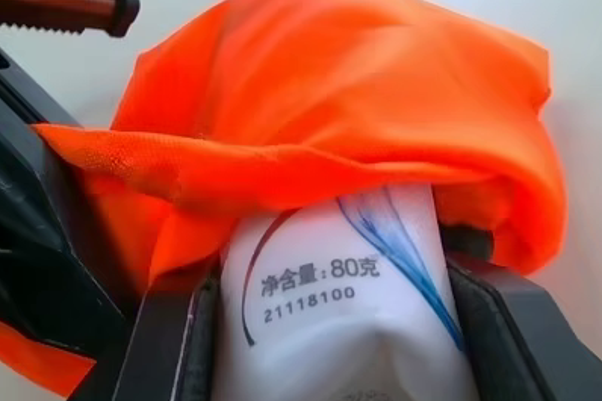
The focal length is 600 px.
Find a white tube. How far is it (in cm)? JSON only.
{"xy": [347, 348], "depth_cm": 7.0}
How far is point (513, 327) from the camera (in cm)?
7.0
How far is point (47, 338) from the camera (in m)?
0.088
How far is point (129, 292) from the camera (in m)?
0.086
